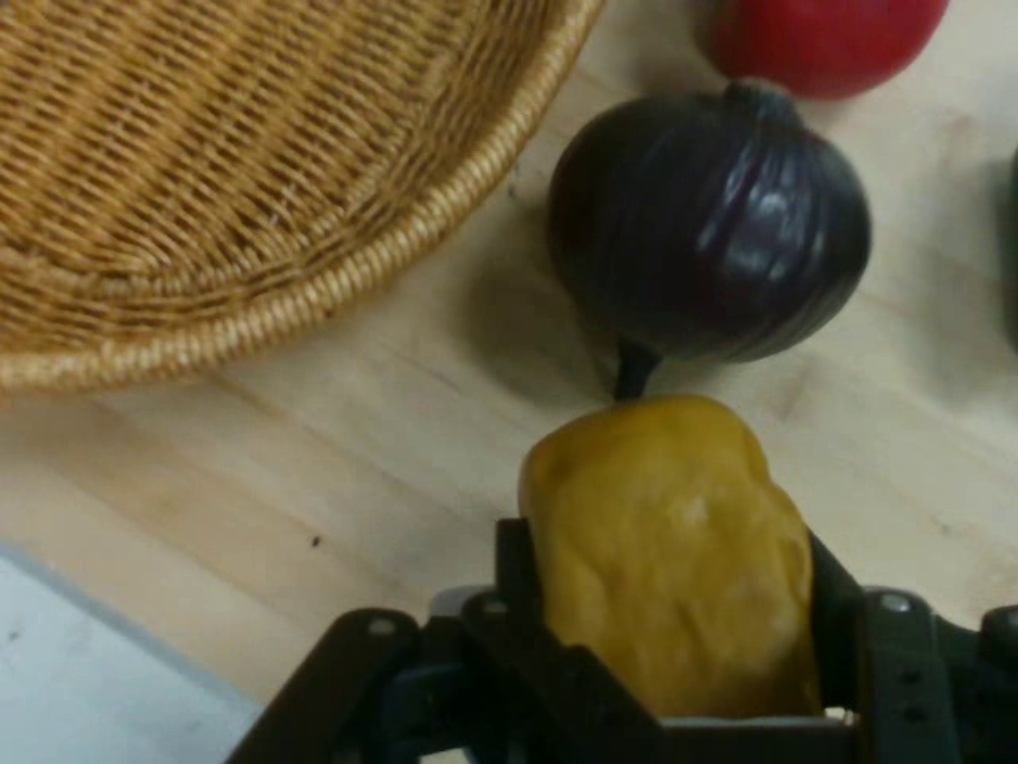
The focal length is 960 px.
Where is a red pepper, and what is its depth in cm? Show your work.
Pixel: (819, 42)
Edge pixels: (703, 50), (921, 50)
Span in the image = 921 - 703 = 218 px
Actual span ≈ 6.7 cm
Depth = focal length * actual span / span in the image = 960 * 6.7 / 218 = 29.5 cm
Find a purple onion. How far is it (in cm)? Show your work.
Pixel: (711, 225)
Edge pixels: (549, 254), (865, 199)
Span in the image = sqrt((865 - 549)^2 + (254 - 199)^2) = 321 px
Actual span ≈ 7.9 cm
Depth = focal length * actual span / span in the image = 960 * 7.9 / 321 = 23.6 cm
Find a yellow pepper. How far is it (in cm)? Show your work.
Pixel: (678, 549)
Edge pixels: (537, 568), (810, 550)
Span in the image = sqrt((810 - 537)^2 + (568 - 550)^2) = 274 px
Actual span ≈ 4.4 cm
Depth = focal length * actual span / span in the image = 960 * 4.4 / 274 = 15.4 cm
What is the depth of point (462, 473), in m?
0.281
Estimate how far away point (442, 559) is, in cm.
27.6
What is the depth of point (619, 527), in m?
0.156
